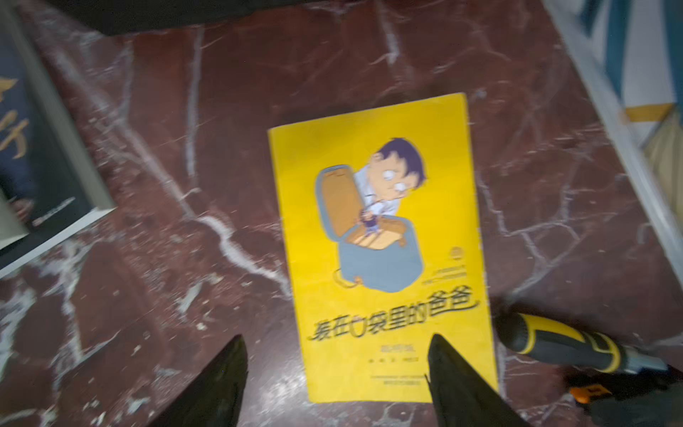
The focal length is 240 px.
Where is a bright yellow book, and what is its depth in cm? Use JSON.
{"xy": [375, 174], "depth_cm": 18.0}
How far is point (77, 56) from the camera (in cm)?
20.4
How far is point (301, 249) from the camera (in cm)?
18.9
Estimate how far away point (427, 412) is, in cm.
20.7
